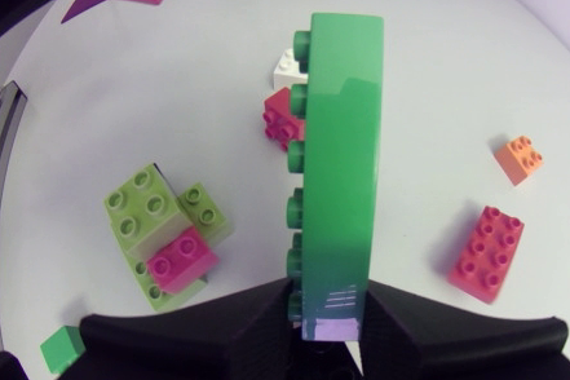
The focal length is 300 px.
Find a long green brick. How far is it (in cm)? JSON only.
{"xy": [337, 51], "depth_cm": 7.3}
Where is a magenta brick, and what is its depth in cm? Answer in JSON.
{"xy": [186, 259], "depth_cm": 12.3}
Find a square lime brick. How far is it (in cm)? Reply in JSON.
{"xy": [149, 219], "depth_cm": 10.9}
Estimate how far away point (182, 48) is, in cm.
23.2
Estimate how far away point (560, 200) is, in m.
0.21
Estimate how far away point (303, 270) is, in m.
0.09
